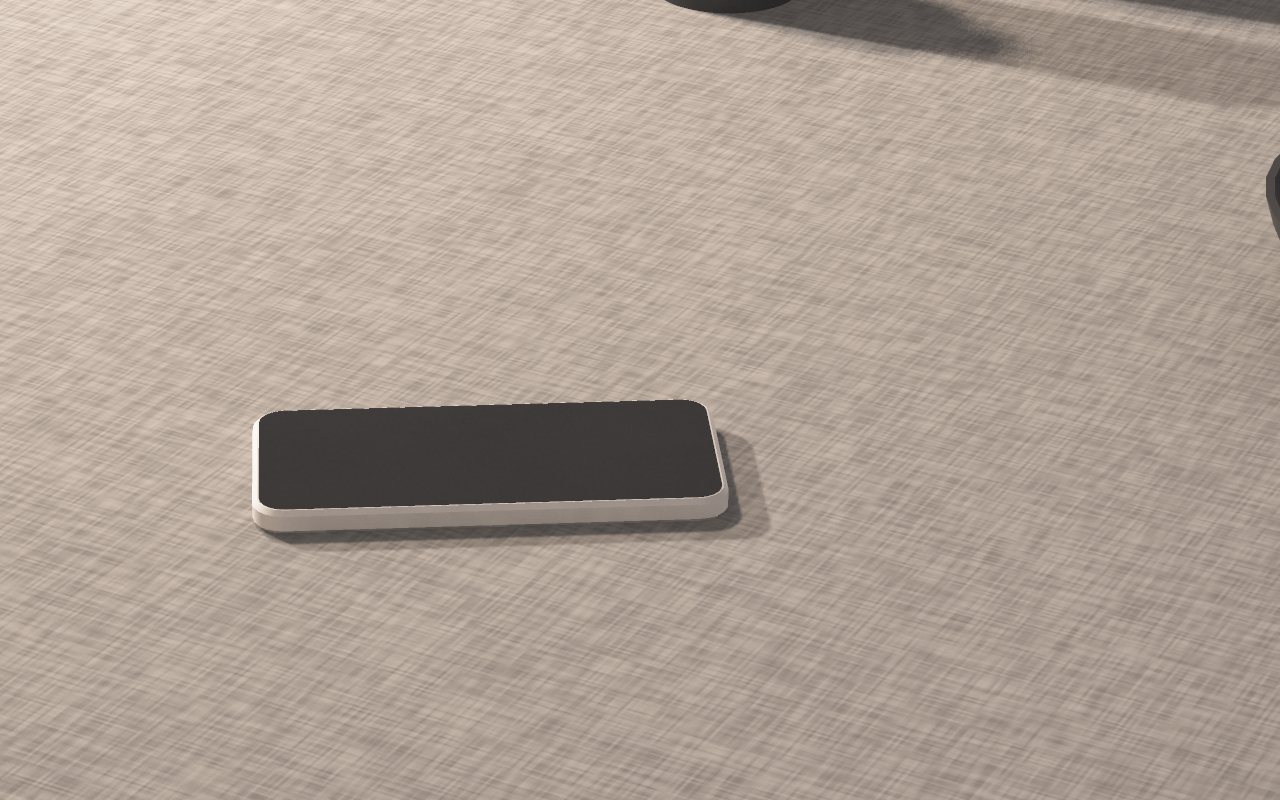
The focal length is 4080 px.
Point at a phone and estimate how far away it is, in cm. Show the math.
Position in the image: (486, 466)
Edges: (252, 472), (721, 459)
Size in pixels = √((721 - 252)² + (472 - 459)²) = 469 px
True size ≈ 14.6 cm
Depth = focal length × true size / size in pixels = 4080 × 14.6 / 469 = 127.0 cm
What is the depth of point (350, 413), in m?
1.303
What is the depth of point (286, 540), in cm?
124.4
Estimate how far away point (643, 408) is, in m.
1.308
